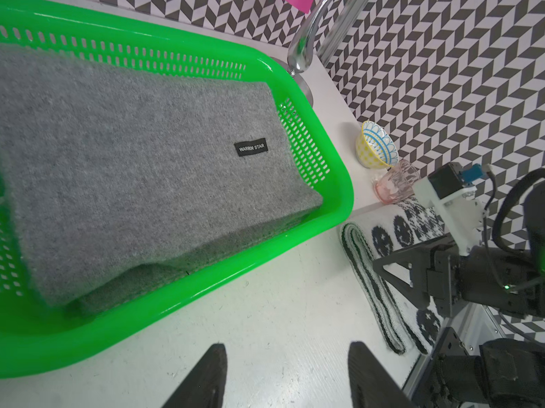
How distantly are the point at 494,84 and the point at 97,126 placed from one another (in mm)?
702

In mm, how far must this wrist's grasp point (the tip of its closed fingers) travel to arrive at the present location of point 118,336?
103

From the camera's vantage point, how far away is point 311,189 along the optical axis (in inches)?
13.51

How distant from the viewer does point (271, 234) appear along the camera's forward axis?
292 mm

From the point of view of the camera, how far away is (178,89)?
280 mm

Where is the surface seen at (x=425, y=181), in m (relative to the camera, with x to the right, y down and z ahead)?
(0.171, -0.024, 0.262)

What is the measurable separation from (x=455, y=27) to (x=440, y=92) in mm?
123

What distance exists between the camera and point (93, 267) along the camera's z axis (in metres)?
0.168

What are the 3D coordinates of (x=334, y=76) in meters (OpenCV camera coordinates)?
(0.195, -0.377, 0.739)

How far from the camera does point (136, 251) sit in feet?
0.620

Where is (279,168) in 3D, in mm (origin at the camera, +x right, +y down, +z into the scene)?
(10, -49, 340)

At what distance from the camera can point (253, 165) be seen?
0.316 meters

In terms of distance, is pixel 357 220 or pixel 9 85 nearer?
pixel 9 85

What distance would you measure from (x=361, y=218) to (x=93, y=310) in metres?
0.419

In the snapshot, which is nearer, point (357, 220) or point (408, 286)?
point (408, 286)

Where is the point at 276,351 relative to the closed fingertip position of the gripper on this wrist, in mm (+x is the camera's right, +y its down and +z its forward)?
(7, 115, 181)

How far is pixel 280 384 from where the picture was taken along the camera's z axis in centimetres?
26.1

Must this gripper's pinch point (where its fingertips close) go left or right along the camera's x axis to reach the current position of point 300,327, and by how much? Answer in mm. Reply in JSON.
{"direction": "right", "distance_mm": 40}

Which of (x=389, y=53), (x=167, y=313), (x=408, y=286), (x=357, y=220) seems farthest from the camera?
(x=389, y=53)

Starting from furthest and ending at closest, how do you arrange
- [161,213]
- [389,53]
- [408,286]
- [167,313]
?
[389,53] → [408,286] → [161,213] → [167,313]

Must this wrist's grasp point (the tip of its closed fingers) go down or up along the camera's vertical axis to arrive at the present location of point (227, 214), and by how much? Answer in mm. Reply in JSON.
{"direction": "up", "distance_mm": 41}

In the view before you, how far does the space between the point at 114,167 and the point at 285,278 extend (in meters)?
0.240

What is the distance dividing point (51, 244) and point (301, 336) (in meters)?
0.278

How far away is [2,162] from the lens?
157mm

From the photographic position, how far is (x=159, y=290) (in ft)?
0.509

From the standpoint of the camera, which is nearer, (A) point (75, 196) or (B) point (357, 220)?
(A) point (75, 196)

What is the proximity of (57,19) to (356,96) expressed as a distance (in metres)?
0.685
